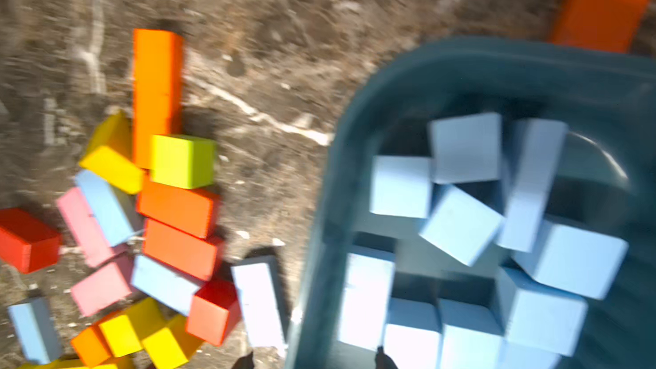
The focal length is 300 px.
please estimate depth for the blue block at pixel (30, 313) 11.2 in.
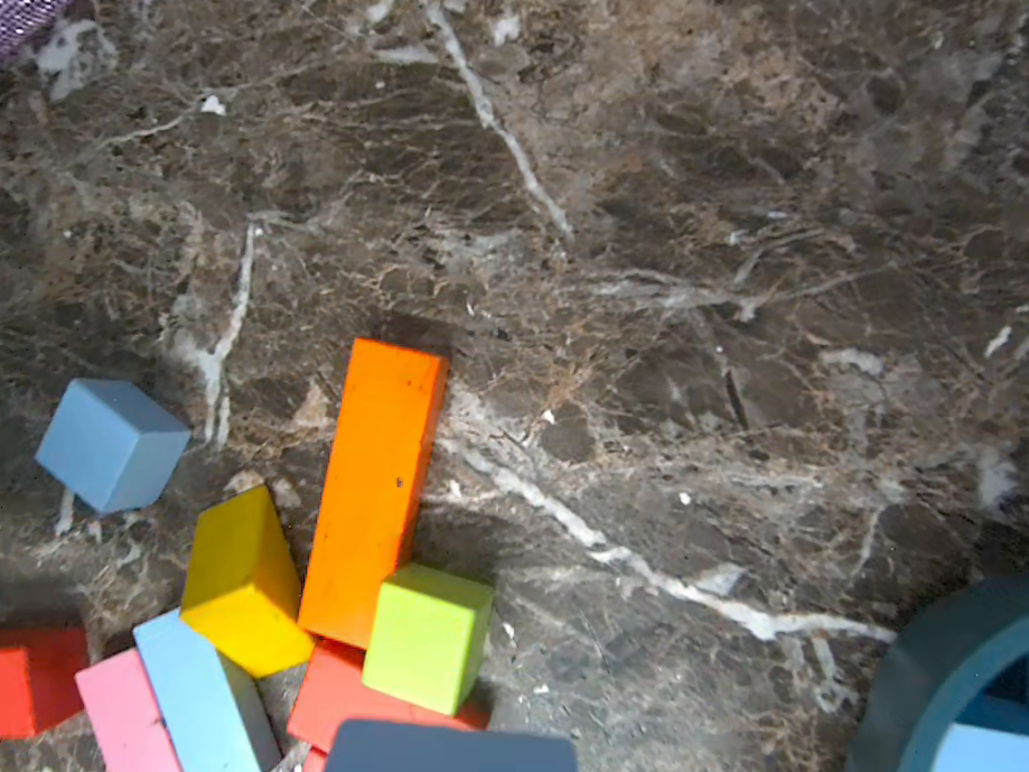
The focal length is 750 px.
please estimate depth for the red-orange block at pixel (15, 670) 10.0 in.
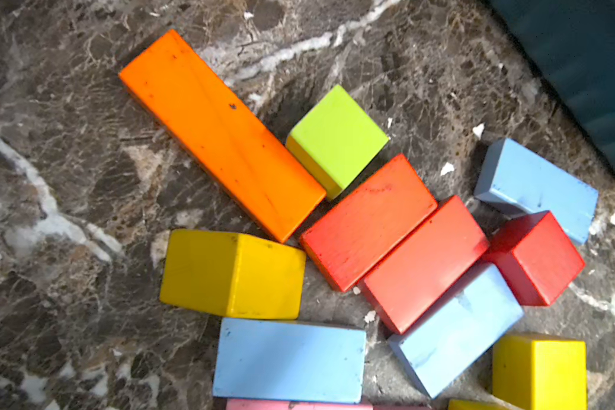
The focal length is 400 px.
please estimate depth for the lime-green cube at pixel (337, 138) 6.2 in.
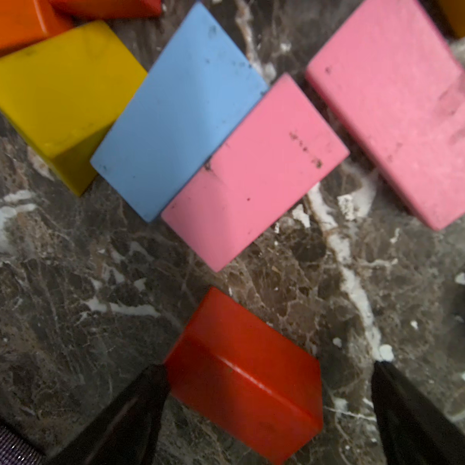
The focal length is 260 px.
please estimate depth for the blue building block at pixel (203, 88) 3.0 in.
